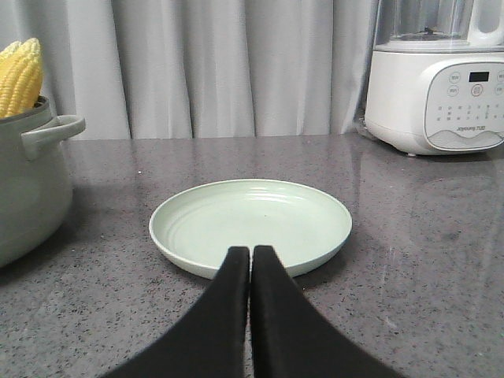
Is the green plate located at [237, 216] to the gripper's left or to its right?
Left
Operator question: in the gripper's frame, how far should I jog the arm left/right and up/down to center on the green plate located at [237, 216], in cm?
2 cm left; 12 cm down
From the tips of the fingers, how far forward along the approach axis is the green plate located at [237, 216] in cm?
28 cm
